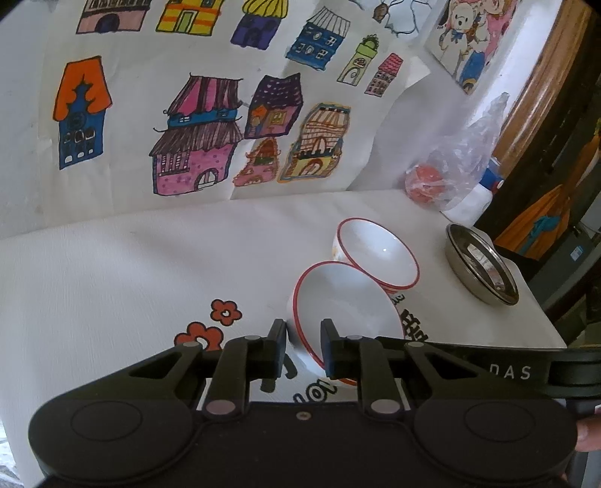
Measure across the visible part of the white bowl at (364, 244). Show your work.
Actual size ~ 8.9 cm
Opposite edges: (337, 229), (418, 279)
Size in the image = sqrt((418 - 337)**2 + (279 - 229)**2) = 95 px
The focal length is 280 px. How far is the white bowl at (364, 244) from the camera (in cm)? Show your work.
Distance = focal length * actual size / size in the image = 280 * 8.9 / 95 = 26.2 cm
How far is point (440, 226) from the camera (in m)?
0.470
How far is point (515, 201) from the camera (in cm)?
68.7
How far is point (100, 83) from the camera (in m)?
0.121
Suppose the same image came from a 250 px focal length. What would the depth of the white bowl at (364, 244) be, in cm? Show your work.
Distance = focal length * actual size / size in the image = 250 * 8.9 / 95 = 23.4 cm
